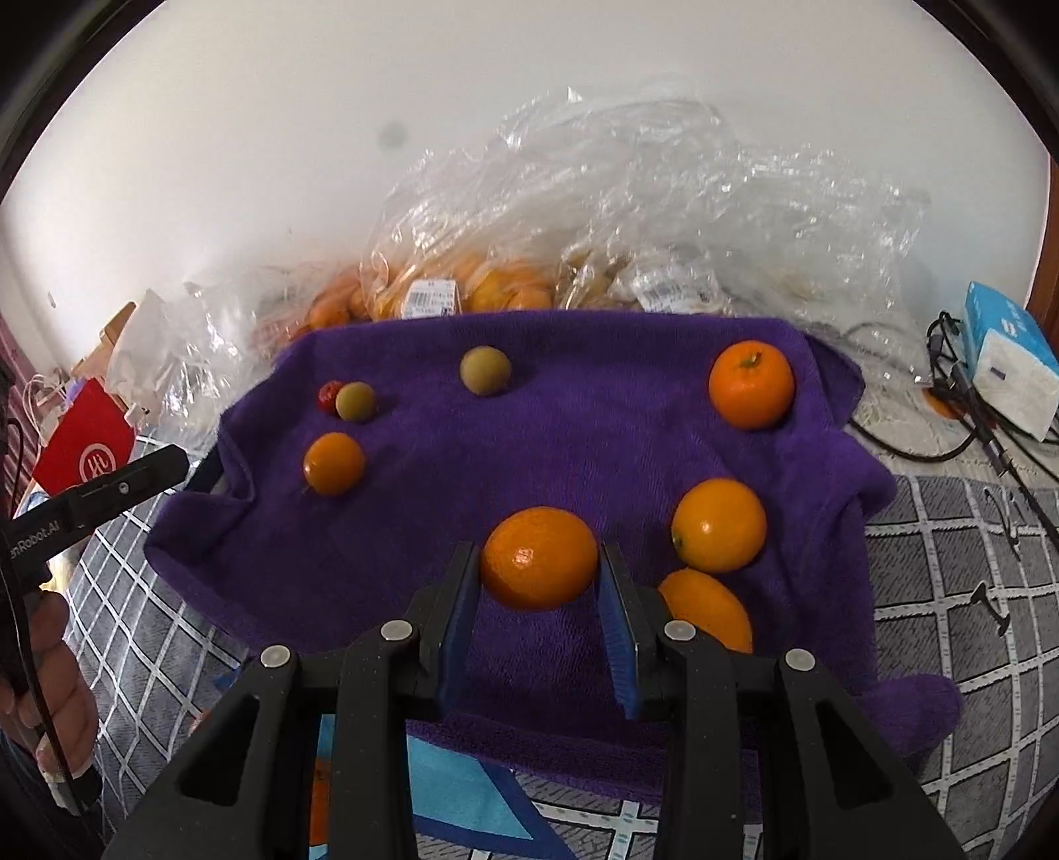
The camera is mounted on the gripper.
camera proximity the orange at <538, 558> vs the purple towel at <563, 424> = The orange
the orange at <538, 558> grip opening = 32 mm
